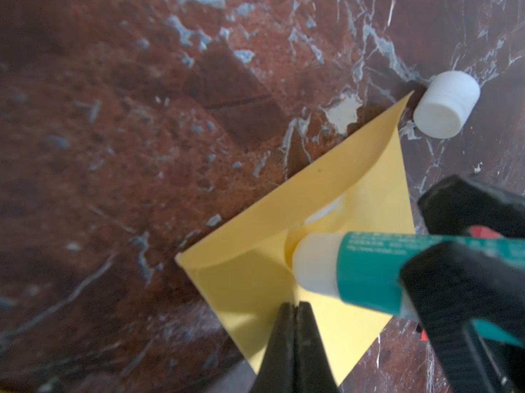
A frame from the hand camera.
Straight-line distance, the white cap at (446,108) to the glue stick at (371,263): 85 mm.
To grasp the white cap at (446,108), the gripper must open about 23 mm.
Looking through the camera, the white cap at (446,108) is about 113 mm away.
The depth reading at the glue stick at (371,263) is 71 mm.
